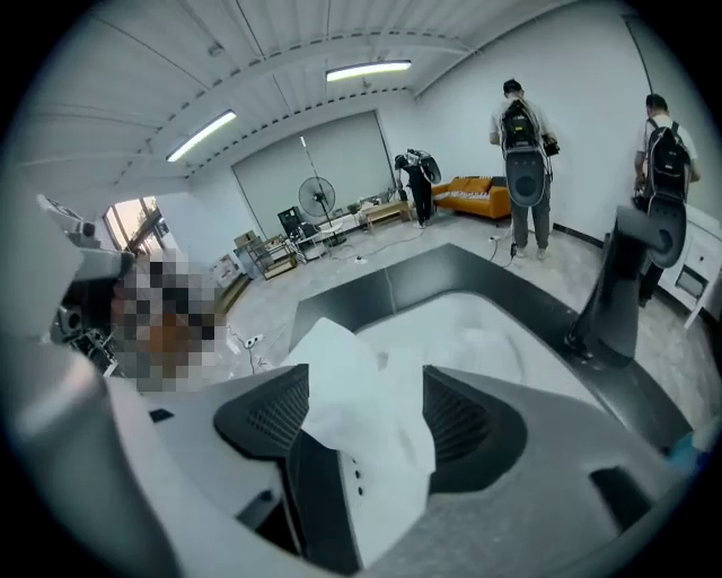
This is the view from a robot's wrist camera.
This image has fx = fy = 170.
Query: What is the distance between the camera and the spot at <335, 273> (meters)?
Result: Roughly 2.406 m from the viewpoint.
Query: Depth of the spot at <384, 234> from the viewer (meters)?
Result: It's roughly 3.212 m from the lens.
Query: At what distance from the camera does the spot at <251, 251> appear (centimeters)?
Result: Maybe 299.6 cm.
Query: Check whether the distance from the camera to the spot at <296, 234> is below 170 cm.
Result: no
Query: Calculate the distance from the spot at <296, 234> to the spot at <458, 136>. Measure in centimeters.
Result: Just about 374.2 cm.
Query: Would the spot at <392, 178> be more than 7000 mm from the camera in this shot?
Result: no
